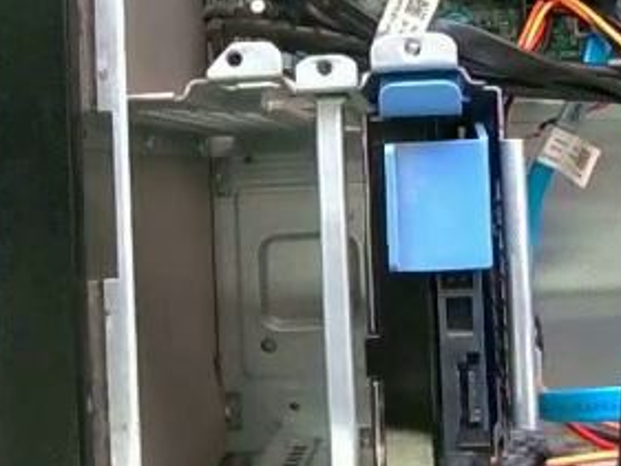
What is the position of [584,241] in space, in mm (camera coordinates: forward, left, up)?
(324, -104, -4)

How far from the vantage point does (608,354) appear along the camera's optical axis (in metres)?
0.325

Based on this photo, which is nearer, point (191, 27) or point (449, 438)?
point (449, 438)

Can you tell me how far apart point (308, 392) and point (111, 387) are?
6.69 inches

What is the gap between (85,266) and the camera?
0.563 ft

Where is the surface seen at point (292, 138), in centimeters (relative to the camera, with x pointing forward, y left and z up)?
(33.3, 0.6, 3.6)

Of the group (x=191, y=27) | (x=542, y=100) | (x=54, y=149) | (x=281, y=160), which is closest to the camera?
(x=54, y=149)

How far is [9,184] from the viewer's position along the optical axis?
168mm

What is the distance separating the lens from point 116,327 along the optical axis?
0.574ft

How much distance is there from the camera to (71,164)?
16.8cm

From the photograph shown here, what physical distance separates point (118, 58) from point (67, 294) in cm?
4.5

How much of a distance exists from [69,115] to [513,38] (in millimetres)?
188

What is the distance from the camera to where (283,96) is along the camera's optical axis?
7.89 inches

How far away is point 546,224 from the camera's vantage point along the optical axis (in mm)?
326

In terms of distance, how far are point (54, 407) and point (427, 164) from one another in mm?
83

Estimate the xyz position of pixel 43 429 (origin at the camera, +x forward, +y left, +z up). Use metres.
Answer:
(0.171, 0.048, -0.035)

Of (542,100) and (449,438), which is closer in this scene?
(449,438)

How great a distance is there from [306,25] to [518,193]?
0.115 metres

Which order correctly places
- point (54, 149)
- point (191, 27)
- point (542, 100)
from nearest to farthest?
point (54, 149), point (542, 100), point (191, 27)

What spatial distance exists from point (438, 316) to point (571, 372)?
0.549 feet

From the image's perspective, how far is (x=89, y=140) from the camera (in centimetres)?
17.1

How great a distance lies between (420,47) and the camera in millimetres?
172
